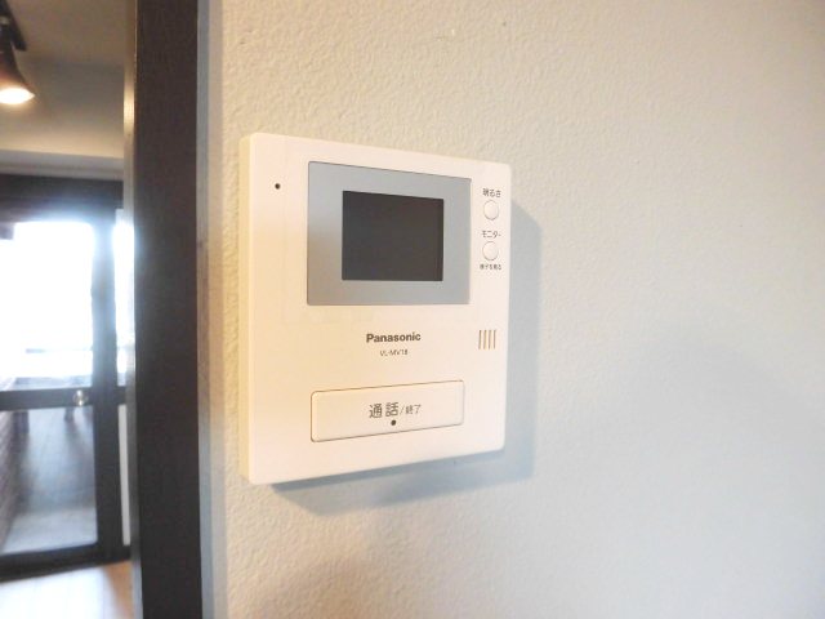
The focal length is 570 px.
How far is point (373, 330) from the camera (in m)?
0.232
